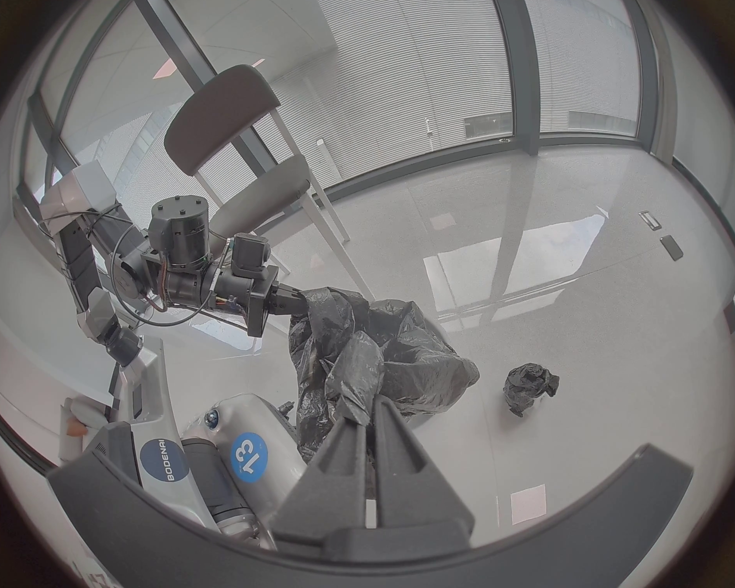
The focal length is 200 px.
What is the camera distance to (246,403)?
37.3cm

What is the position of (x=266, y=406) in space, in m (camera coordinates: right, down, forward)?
(-0.220, 0.246, 0.376)

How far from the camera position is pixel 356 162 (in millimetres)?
1060

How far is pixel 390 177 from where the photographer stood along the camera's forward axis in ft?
3.511

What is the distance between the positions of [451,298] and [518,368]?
0.288 m

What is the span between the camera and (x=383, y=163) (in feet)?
3.518

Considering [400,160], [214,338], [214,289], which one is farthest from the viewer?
[400,160]

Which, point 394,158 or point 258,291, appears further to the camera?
point 394,158

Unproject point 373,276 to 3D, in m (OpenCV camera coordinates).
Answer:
(0.022, -0.064, 0.742)

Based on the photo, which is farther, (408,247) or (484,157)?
(484,157)

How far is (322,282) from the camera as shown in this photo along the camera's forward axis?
0.829m

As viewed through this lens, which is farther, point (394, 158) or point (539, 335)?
point (394, 158)

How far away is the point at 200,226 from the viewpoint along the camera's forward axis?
15.9 cm

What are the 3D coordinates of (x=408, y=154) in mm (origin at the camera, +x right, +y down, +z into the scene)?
(239, -820, 1032)

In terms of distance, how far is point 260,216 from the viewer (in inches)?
13.81

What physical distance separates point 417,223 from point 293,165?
0.541 metres

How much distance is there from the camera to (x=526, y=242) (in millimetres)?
575

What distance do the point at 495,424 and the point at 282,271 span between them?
1042mm

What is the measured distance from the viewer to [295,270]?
94.1cm

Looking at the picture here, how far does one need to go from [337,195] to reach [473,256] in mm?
887

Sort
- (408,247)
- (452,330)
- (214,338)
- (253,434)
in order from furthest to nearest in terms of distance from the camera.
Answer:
(214,338) → (408,247) → (452,330) → (253,434)

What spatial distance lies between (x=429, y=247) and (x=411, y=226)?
6.28 inches

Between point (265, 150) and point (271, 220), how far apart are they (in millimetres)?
903
